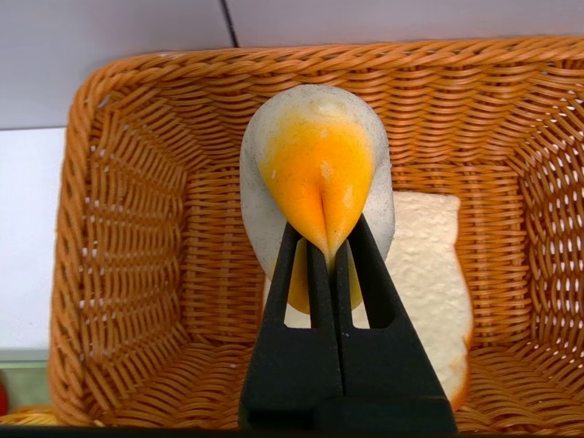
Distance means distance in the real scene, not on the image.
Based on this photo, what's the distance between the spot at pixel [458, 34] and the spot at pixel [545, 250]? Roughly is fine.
Around 14cm

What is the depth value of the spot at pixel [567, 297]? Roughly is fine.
Around 22cm

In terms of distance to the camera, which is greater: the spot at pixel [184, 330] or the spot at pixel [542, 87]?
The spot at pixel [184, 330]

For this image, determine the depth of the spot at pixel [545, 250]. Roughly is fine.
Around 24cm

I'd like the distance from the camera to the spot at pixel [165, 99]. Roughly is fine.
Around 21cm

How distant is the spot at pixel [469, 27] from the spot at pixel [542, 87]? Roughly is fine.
Around 5cm

